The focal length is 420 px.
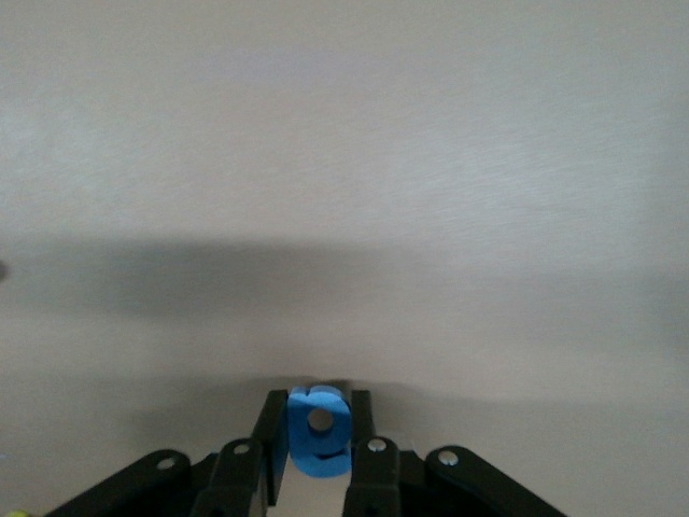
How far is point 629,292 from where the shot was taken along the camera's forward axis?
169mm

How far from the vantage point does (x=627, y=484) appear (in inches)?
6.87

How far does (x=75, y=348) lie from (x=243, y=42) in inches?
5.66

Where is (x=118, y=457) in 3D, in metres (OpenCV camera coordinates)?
(-0.097, 0.084, 0.176)

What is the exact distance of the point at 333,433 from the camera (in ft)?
0.497

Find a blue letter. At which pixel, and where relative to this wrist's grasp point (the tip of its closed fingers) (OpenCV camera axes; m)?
[318,430], offset (0.000, 0.004, -0.007)

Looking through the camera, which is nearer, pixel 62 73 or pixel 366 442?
pixel 366 442

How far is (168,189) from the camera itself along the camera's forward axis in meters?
0.168

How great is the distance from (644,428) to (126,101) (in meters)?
0.252

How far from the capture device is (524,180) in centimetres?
16.6

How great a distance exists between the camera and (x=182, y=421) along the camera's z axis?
0.175 meters

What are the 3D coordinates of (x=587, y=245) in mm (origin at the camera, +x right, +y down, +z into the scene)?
(98, -6, 168)

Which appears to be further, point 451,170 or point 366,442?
point 451,170

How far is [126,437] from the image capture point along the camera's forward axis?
17.6 centimetres

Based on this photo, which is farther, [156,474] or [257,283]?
[257,283]

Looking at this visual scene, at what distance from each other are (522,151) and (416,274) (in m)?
0.065

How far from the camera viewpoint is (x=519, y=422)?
0.568 feet

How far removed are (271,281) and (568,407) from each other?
0.134 metres
